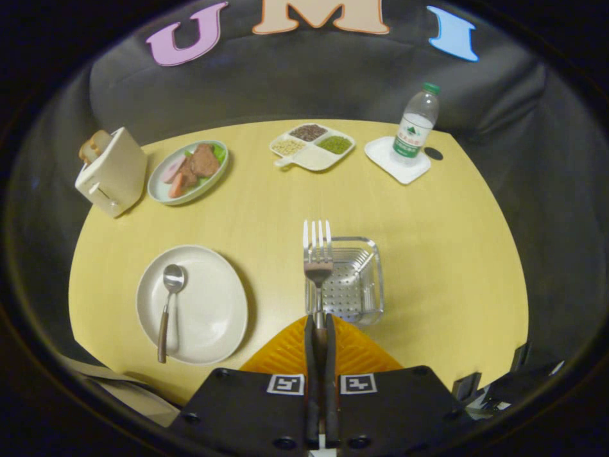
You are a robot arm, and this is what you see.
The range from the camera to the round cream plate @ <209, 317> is 275 millimetres.
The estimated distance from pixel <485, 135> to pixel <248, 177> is 773 millimetres.
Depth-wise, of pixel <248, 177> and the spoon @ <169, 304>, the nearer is the spoon @ <169, 304>.
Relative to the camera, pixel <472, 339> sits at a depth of 229 millimetres.
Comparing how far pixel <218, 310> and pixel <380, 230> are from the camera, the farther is pixel <380, 230>.
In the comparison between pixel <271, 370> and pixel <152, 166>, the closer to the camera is pixel <271, 370>.
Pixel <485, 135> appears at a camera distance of 445 millimetres.
